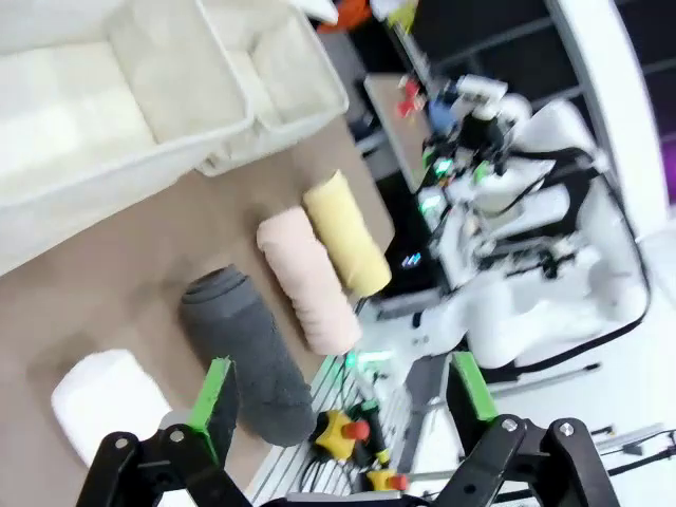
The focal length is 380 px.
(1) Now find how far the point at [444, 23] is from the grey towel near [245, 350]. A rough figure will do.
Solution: About 161 inches.
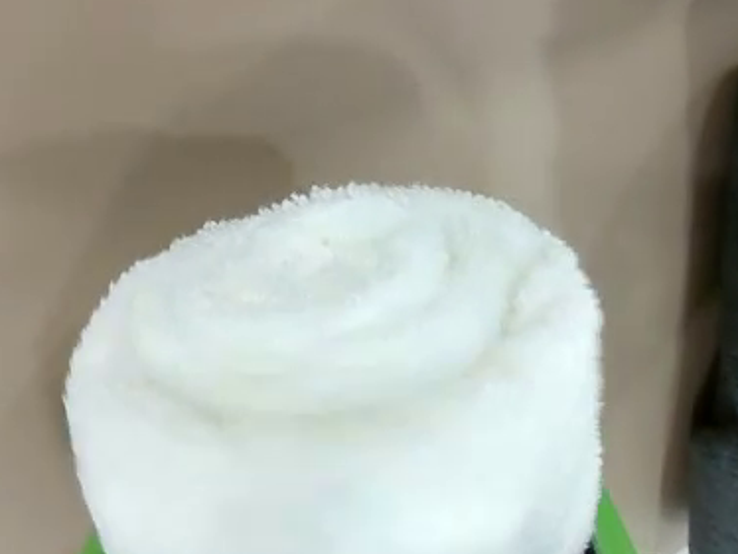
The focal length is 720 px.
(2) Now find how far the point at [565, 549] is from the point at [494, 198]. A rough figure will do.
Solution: About 3 inches.
